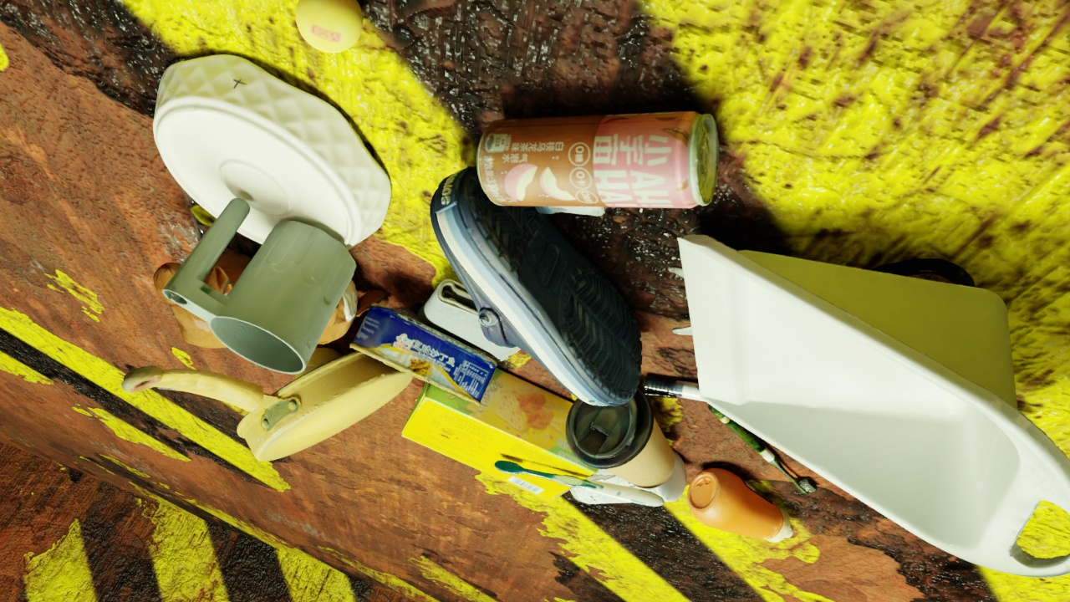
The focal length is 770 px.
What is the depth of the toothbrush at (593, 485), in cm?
84.5
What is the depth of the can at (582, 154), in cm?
48.8
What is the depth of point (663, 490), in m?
0.888
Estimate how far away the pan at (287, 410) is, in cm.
77.7
